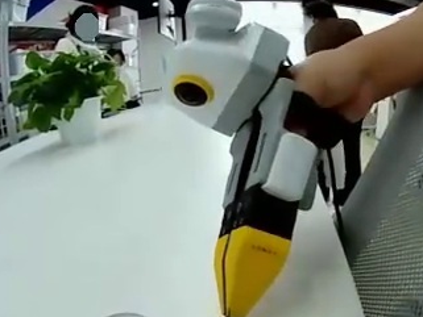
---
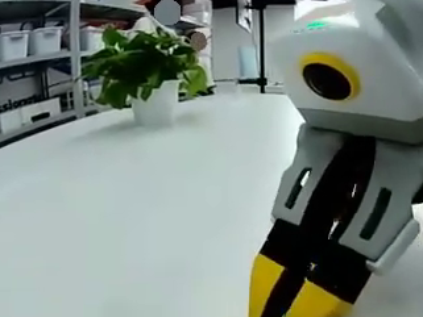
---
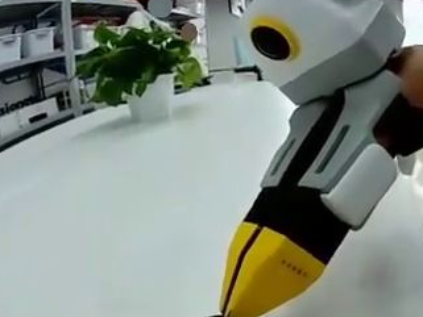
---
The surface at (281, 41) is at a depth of 0.128m.
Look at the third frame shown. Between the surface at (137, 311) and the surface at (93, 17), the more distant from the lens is the surface at (93, 17).
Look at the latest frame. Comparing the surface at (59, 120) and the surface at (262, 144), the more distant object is the surface at (59, 120).
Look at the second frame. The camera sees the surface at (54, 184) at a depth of 0.405m.
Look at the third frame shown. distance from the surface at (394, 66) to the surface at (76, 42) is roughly 2.831m
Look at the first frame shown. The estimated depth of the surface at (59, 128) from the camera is 0.743m.
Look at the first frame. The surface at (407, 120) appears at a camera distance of 0.205m.
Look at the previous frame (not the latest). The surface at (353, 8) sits 0.100m from the camera.
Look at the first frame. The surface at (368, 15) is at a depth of 4.682m.
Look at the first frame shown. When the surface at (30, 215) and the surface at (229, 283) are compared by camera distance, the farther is the surface at (30, 215).
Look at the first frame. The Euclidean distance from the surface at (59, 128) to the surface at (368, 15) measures 6.160m.
